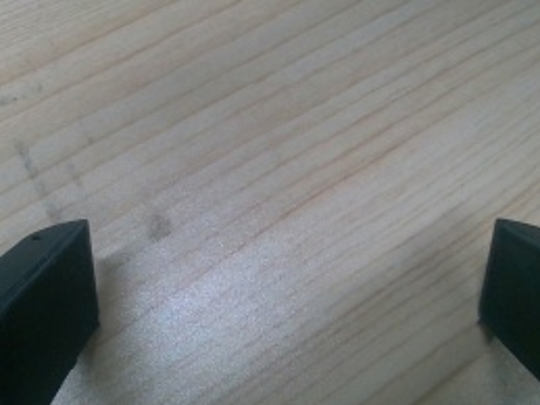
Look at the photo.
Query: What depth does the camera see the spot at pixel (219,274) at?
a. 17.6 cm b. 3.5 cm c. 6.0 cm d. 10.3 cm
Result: d
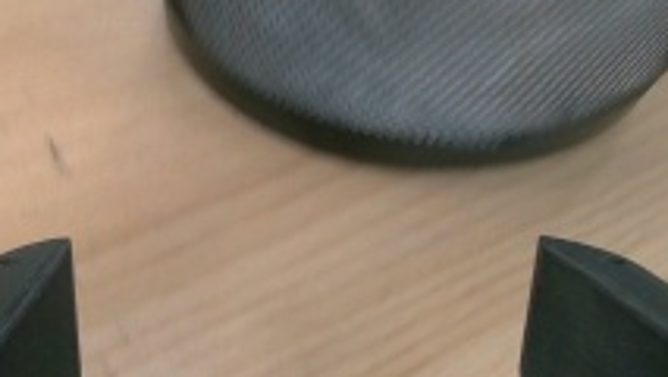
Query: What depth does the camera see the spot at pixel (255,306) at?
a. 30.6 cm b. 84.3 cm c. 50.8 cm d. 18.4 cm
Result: d
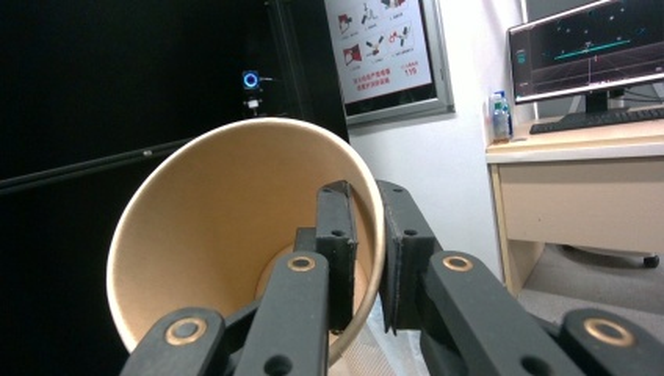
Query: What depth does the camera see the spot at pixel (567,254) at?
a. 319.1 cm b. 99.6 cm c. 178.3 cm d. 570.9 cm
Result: c
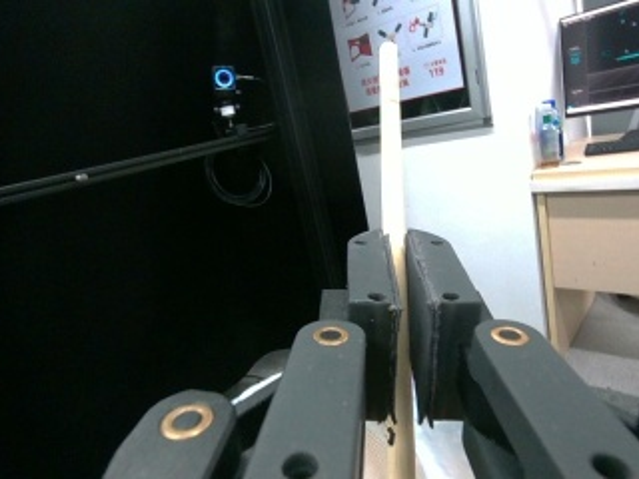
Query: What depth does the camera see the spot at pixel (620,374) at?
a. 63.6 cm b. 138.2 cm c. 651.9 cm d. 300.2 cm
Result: b
